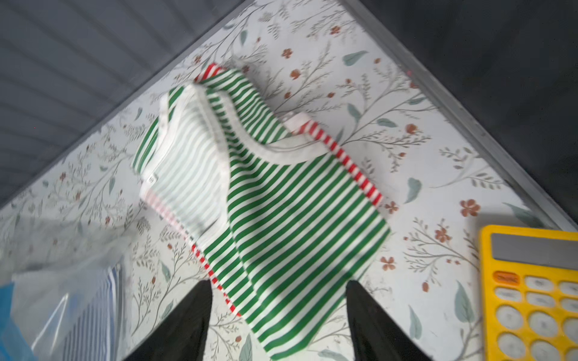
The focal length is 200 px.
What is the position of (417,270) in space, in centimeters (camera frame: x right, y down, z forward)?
(13.8, 8.8, 20.4)

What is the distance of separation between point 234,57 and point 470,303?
1.385 feet

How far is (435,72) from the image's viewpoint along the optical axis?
256 millimetres

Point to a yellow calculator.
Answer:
[532,297]

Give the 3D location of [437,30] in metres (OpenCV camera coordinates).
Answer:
(0.186, -0.162, 0.239)

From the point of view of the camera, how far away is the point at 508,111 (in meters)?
0.212

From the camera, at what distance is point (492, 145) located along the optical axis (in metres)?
0.210

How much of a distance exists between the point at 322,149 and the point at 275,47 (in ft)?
0.687

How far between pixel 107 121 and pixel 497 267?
2.044 ft

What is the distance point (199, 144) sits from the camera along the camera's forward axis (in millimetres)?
220

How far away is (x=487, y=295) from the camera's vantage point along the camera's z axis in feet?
0.572

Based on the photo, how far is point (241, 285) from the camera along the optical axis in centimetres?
20.1

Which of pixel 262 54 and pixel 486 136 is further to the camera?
pixel 262 54

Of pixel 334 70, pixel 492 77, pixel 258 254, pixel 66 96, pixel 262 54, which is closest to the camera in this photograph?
pixel 258 254

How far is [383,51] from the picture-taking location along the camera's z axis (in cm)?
26.6

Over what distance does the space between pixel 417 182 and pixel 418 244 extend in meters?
0.061

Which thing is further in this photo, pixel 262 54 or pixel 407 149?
pixel 262 54

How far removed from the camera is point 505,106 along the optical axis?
21.3cm
